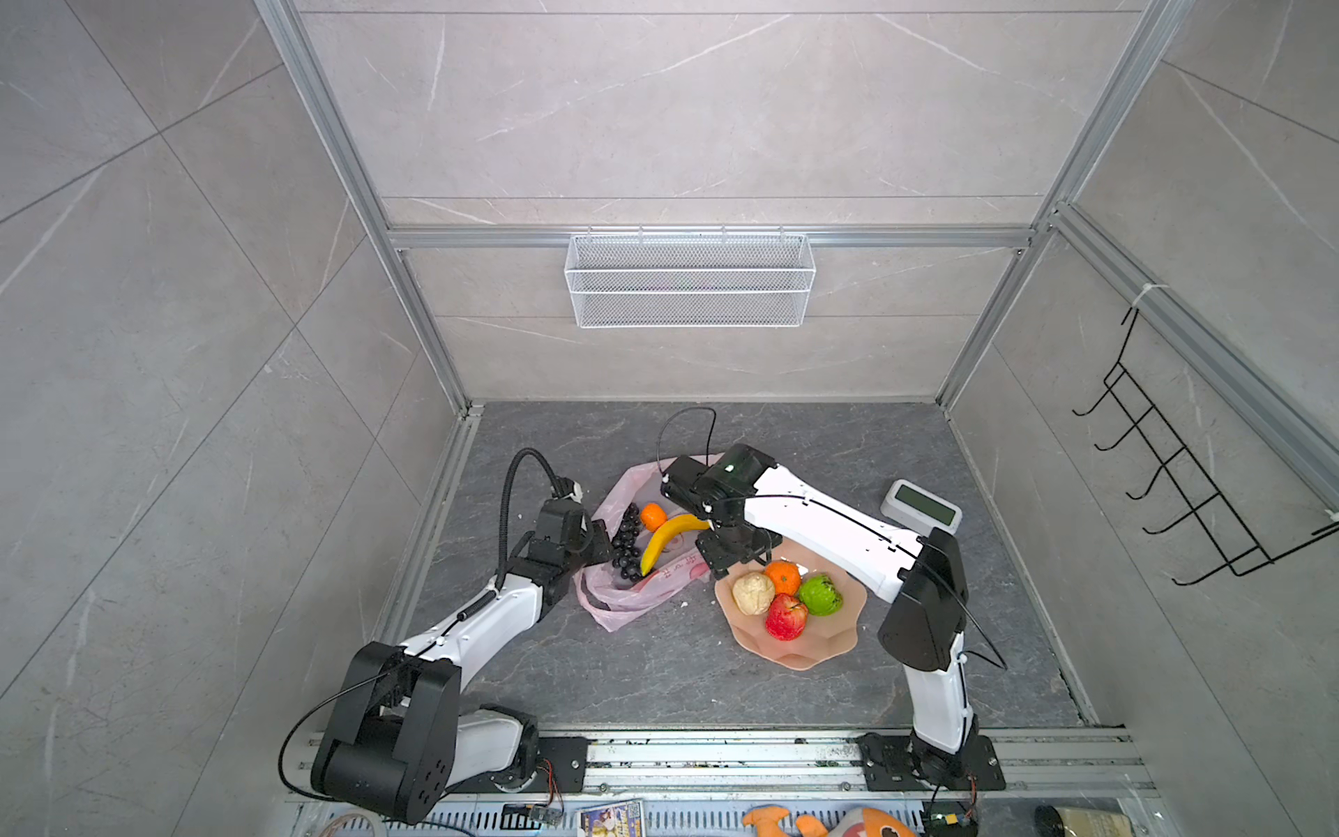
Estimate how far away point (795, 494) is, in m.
0.557
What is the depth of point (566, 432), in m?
1.172
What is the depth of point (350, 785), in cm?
41.3
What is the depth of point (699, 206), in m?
0.906
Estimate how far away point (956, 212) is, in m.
0.925
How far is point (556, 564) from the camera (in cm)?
69.2
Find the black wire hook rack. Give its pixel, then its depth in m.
(1206, 499), 0.636 m
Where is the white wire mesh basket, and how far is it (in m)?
(611, 285), 0.901 m
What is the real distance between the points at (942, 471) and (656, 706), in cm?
76.7
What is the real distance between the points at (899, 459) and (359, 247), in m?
1.138
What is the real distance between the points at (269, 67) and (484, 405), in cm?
69.7
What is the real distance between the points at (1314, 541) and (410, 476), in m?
1.322
